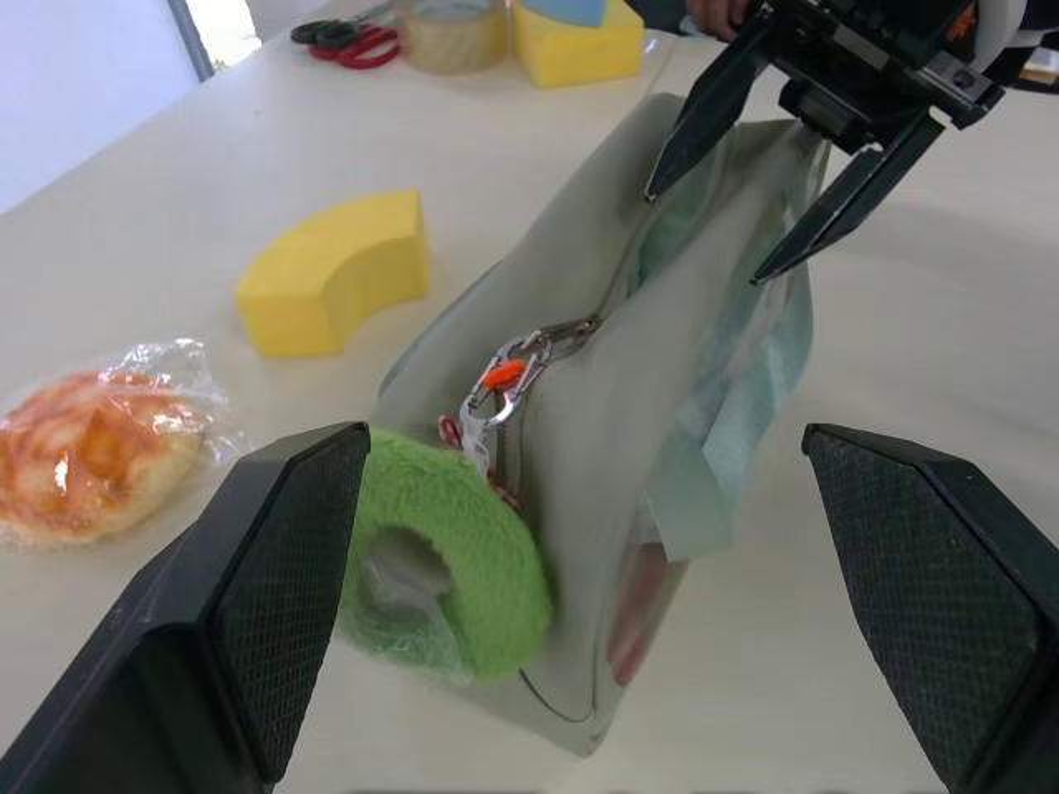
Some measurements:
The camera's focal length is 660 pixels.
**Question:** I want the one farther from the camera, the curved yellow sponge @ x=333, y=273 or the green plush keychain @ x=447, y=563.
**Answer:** the curved yellow sponge

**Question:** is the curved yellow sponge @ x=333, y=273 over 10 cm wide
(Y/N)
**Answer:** N

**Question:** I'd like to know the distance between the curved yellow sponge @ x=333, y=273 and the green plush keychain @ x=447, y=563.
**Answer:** 10.2 in

